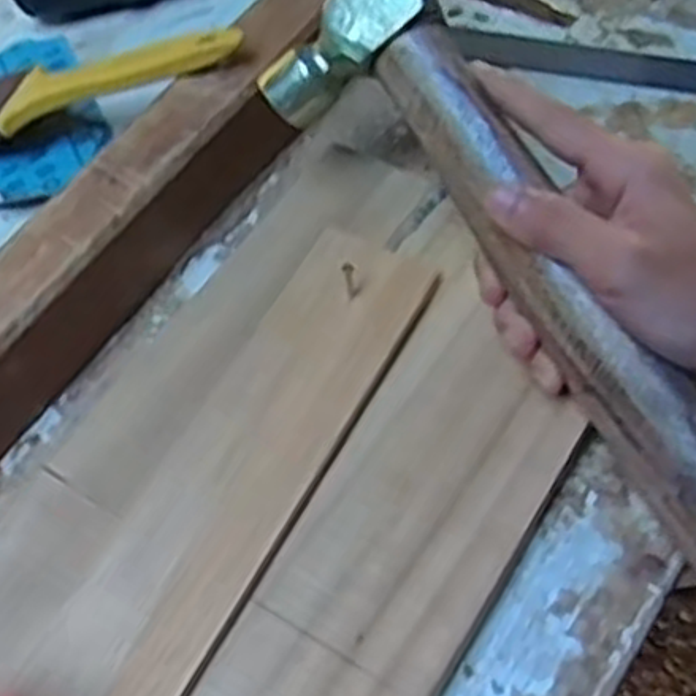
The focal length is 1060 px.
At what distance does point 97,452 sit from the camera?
387 millimetres

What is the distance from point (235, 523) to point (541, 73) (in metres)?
0.253

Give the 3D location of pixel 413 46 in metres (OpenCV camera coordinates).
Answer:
(0.023, -0.108, 0.378)

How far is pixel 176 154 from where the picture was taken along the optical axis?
0.420 metres

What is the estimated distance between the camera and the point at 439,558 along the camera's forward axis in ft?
1.160

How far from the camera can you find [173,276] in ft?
1.468

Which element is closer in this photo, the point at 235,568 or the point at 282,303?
the point at 235,568

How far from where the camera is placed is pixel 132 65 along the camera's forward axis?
0.449 metres

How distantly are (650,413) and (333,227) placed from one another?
0.478 ft

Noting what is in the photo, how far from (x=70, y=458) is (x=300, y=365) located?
89 millimetres

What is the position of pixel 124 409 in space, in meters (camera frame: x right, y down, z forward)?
(-0.082, 0.023, 0.401)

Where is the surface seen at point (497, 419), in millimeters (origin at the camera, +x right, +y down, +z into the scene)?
(53, 25, 374)

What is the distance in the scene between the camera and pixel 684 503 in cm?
34.2

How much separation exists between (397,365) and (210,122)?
4.94 inches

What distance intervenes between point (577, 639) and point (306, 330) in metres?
0.145

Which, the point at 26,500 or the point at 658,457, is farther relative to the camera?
the point at 26,500

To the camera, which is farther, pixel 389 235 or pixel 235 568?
pixel 389 235

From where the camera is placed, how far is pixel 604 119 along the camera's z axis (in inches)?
18.44

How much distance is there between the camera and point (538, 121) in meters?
0.368

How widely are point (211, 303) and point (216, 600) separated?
128mm

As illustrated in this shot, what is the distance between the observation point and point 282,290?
40.9 centimetres
